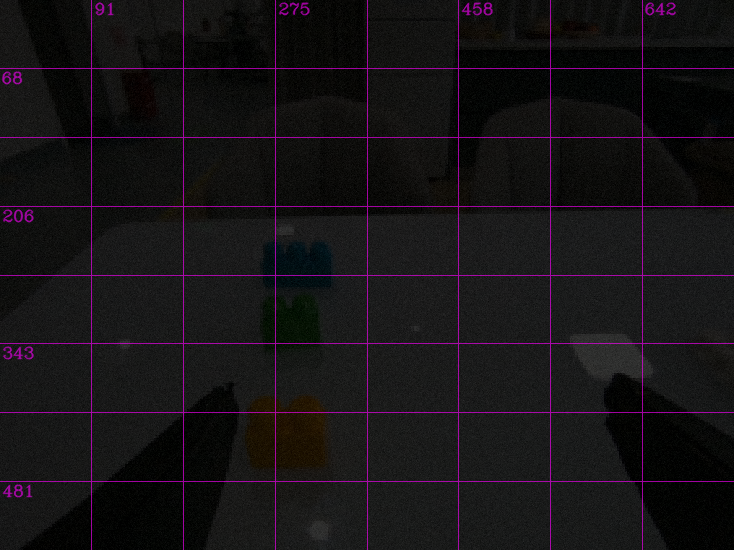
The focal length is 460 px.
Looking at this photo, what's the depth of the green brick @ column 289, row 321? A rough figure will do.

499 mm

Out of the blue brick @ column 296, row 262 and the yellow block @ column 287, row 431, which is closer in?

the yellow block

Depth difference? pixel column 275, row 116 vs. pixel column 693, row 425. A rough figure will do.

932 mm

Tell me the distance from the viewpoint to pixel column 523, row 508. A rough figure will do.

350 mm

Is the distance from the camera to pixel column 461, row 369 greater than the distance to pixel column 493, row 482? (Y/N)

Y

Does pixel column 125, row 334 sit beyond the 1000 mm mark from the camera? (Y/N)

N

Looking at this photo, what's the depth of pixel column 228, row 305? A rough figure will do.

607 mm

